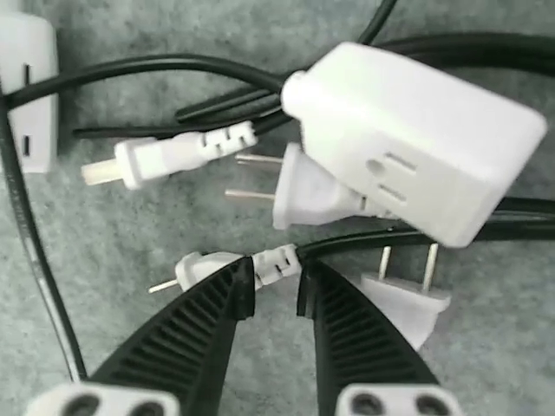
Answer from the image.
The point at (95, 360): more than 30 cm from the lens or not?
No.
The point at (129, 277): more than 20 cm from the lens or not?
No.
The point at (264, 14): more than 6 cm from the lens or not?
Yes.
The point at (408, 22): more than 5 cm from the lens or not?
Yes.
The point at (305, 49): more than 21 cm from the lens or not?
No.
